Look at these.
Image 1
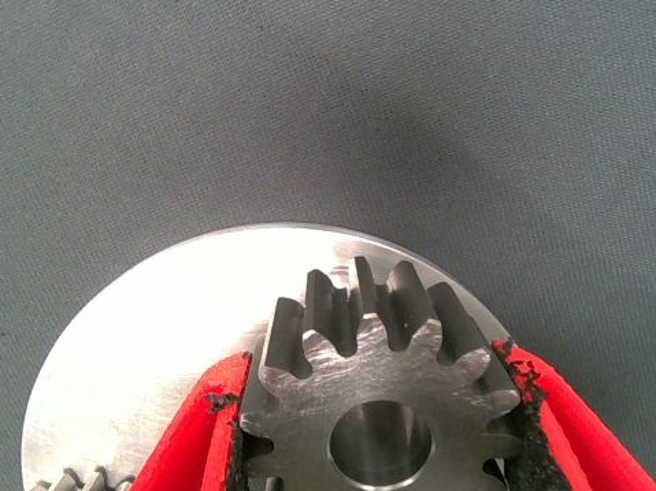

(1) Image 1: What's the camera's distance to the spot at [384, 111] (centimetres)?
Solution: 12.2
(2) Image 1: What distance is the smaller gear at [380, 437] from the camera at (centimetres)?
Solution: 8.3
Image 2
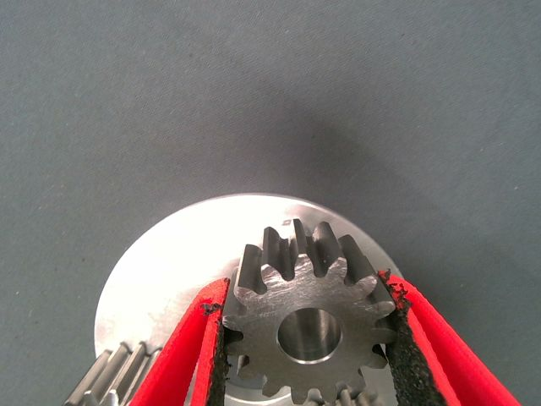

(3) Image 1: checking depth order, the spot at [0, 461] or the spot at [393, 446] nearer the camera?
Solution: spot at [393, 446]
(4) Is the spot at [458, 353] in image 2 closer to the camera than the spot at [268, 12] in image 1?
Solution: yes
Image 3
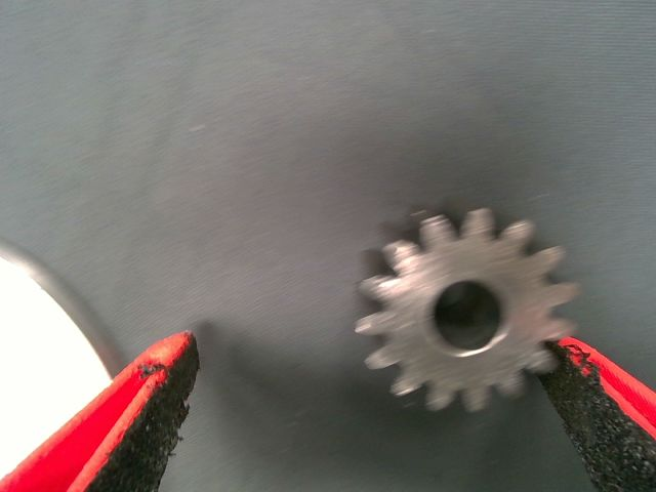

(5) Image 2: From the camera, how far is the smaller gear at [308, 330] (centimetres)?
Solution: 8.3
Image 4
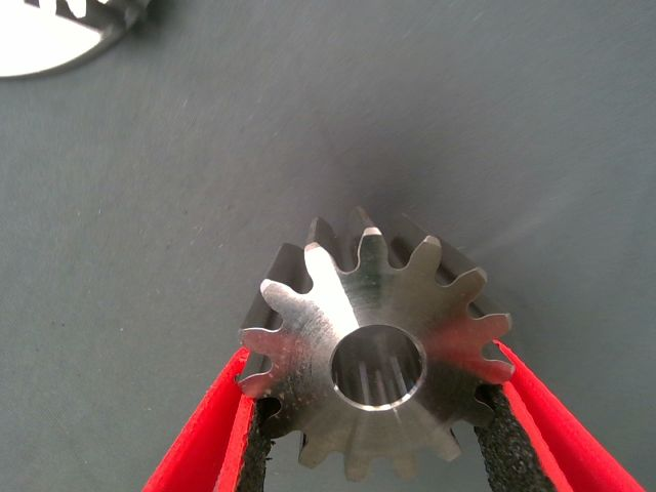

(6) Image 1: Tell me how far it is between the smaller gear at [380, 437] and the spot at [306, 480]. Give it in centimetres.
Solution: 1.3
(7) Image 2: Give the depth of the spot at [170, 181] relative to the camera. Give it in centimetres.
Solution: 12.8
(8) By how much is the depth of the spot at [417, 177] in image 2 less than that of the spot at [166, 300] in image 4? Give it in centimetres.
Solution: 3.7
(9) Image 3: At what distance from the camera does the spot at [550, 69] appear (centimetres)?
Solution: 9.1
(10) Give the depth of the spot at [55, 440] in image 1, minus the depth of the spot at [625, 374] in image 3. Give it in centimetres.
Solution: 6.0
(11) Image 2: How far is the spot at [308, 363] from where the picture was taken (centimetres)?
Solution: 7.9
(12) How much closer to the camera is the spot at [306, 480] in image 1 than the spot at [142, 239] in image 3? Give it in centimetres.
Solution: 2.4
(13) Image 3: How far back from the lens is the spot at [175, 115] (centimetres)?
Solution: 9.7
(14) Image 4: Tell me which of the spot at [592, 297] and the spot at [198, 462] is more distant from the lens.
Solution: spot at [592, 297]
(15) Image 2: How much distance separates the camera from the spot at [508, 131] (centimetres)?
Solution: 12.8
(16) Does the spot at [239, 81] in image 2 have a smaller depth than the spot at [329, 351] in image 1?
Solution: no
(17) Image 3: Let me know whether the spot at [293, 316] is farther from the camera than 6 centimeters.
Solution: yes
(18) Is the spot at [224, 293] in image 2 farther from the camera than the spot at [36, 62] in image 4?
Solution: no
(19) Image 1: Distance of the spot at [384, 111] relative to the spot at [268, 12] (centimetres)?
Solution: 3.5
